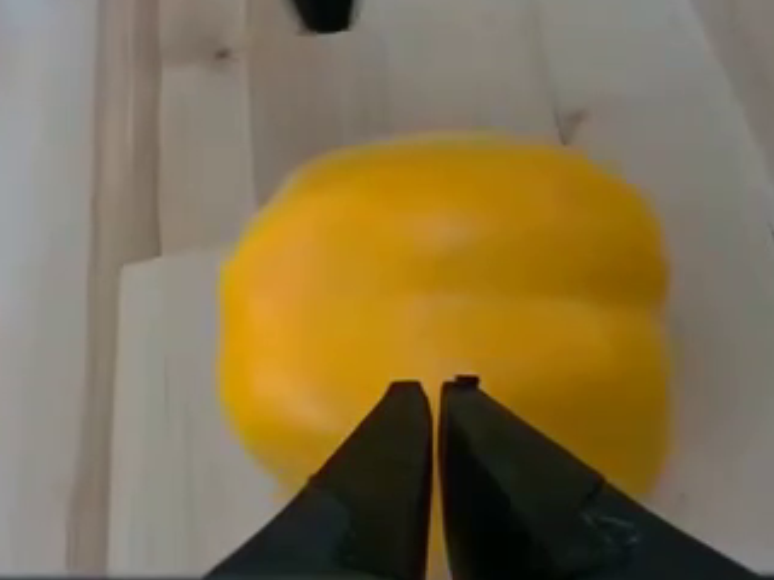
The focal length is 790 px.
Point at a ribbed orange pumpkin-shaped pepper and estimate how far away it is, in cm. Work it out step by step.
Location: (448, 257)
Edge pixels: (224, 309), (659, 315)
Apparent size = √((659 - 224)² + (315 - 309)²) = 435 px
Physical size ≈ 7.5 cm
Distance = focal length · physical size / apparent size = 790 · 7.5 / 435 = 13.6 cm
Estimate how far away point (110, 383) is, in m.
0.215
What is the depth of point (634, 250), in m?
0.129
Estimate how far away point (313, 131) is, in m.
0.237
